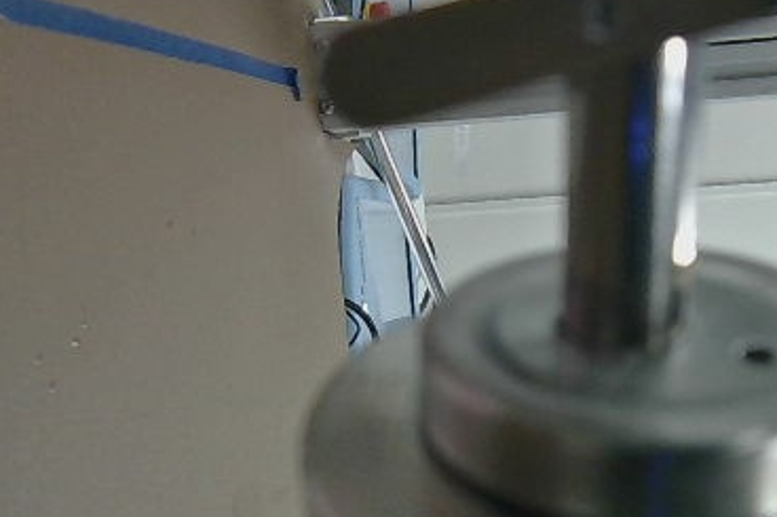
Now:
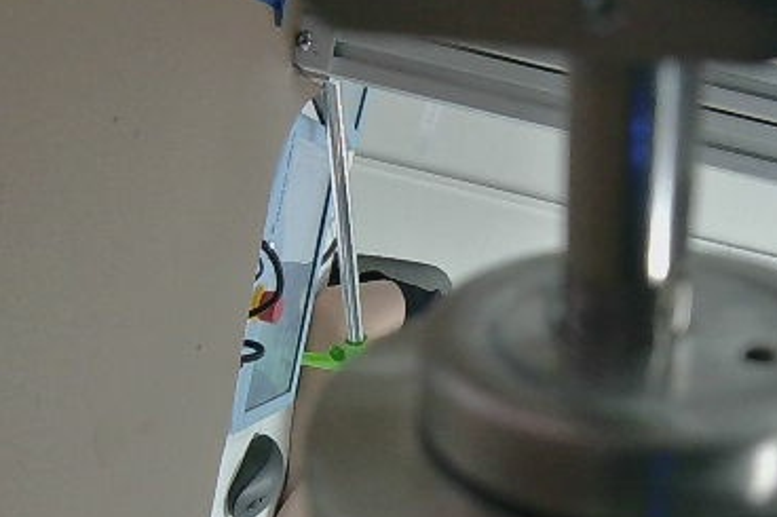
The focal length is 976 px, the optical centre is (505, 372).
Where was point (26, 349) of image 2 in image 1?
[147, 444]
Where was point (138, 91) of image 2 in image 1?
[183, 194]
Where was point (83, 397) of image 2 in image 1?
[213, 477]
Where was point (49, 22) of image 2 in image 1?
[84, 155]
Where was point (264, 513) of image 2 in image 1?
out of view
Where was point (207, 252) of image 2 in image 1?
[293, 321]
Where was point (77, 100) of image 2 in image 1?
[129, 216]
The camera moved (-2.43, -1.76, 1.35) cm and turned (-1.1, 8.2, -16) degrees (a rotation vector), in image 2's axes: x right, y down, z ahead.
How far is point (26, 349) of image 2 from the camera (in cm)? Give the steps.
In image 1: (147, 444)
Lens distortion: small
Corrected for the turn = (147, 444) rotated by (1.1, -8.2, 16) degrees = (-23, 301)
Parallax in x = -23 - 26 = -49 px
Pixels from centre = -23 - 505 = -528 px
Depth = (focal length × move right - pixels from centre × move ahead) / parallax = (976 × (-2.43) - (-528) × 1.35) / (-49) = (-2371.68 - (-712.8)) / (-49) = -1658.88 / (-49) = 33.9 cm
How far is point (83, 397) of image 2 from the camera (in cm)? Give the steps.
In image 1: (213, 477)
Lens distortion: small
Corrected for the turn = (213, 477) rotated by (1.1, -8.2, 16) degrees = (39, 354)
Parallax in x = 39 - 83 = -44 px
Pixels from centre = 39 - 505 = -466 px
Depth = (focal length × move right - pixels from centre × move ahead) / parallax = (976 × (-2.43) - (-466) × 1.35) / (-44) = (-2371.68 - (-629.1)) / (-44) = -1742.58 / (-44) = 39.6 cm
